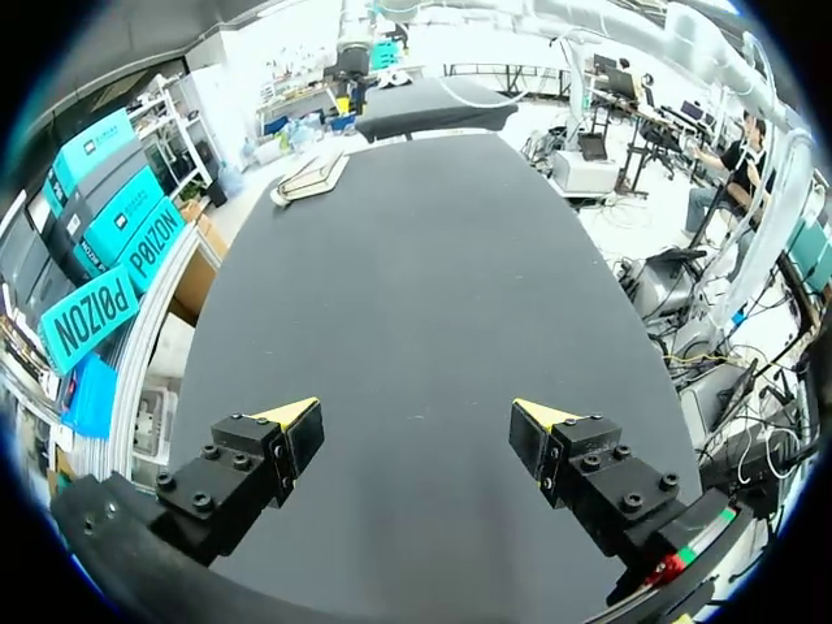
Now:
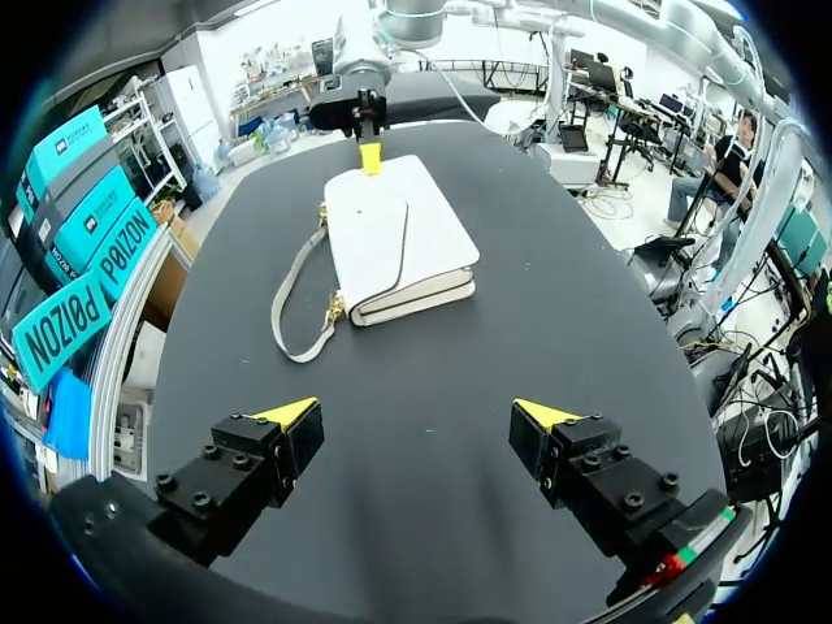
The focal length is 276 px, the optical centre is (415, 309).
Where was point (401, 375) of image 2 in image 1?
[398, 370]
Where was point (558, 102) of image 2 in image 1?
[578, 109]
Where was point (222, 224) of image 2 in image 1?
[249, 227]
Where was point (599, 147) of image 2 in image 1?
[620, 155]
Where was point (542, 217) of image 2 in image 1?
[541, 232]
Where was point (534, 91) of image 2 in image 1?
[558, 96]
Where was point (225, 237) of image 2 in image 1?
[251, 240]
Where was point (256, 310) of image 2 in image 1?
[278, 310]
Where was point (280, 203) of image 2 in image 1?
[302, 211]
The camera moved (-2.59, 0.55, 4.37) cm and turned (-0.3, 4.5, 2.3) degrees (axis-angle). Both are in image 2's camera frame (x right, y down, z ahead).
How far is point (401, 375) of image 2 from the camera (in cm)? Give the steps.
In image 1: (398, 370)
Lens distortion: small
Corrected for the turn = (398, 370) rotated by (0.3, -4.5, -2.3) degrees = (379, 370)
Shift in x = 379 - 401 = -22 px
Pixels from centre = 379 - 415 = -36 px
Depth = (focal length * move right - pixels from centre * move ahead) / shift = (276 * (-2.59) - (-36) * 4.37) / (-22) = (-714.84 - (-157.32)) / (-22) = -557.52 / (-22) = 25.3 cm
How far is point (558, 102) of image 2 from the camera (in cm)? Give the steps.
In image 1: (578, 109)
Lens distortion: too large to triangulate
Estimated depth ≈ 131.4 cm
